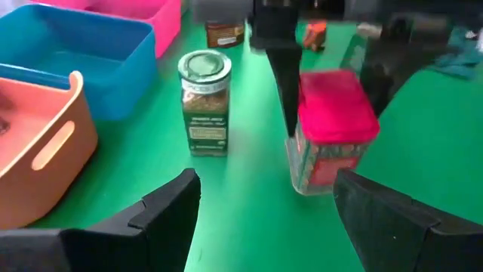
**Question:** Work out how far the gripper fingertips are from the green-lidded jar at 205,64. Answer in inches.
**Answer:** Roughly 5.2 in.

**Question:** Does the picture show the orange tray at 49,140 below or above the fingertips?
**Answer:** Above.

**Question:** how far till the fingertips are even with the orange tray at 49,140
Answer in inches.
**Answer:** Roughly 3.2 in.

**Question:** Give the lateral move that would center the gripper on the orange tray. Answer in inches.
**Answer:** Left 6.4 in.

